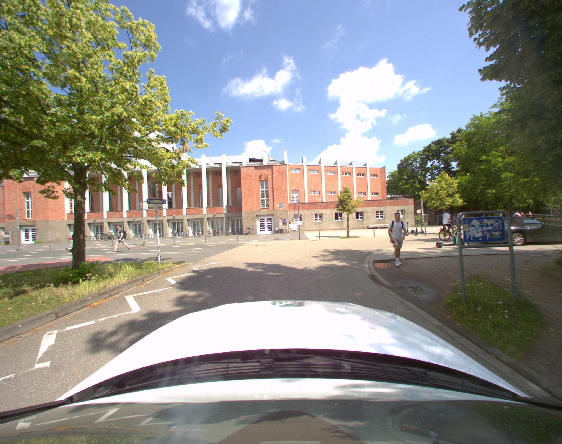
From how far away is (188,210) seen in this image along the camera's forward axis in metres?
30.1

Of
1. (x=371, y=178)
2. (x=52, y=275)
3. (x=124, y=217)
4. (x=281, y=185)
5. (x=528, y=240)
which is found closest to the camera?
(x=52, y=275)

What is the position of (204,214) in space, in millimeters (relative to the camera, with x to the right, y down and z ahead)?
(-11471, -895, 30016)

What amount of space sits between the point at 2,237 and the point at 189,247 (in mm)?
39203

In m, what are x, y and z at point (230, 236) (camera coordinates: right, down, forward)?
(-6.92, 1.95, 26.61)

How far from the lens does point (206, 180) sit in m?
32.6

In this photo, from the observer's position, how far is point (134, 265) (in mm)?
6677

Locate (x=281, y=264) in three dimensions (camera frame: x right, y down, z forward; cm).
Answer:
(-11, 151, 743)

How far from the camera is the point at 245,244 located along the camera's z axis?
53.7 ft

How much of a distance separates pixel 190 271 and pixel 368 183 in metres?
37.0

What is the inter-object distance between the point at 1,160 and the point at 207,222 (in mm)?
26266

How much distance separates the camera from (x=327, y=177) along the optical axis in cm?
3462

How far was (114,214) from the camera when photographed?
3040 centimetres

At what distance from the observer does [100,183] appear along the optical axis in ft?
23.1

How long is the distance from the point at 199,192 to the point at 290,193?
46.7ft

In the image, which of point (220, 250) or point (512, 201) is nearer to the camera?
point (220, 250)

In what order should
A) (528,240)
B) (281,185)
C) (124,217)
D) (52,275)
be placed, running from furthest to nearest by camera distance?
(124,217)
(281,185)
(528,240)
(52,275)

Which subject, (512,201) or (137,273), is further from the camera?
(512,201)

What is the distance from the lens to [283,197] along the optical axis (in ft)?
90.7

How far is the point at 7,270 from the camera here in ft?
25.9

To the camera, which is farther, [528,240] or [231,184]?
[231,184]

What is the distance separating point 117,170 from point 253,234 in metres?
22.0

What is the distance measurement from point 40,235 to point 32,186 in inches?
265
